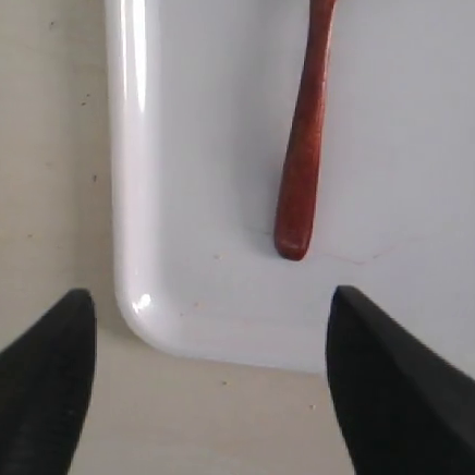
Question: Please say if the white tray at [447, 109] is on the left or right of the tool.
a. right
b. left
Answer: a

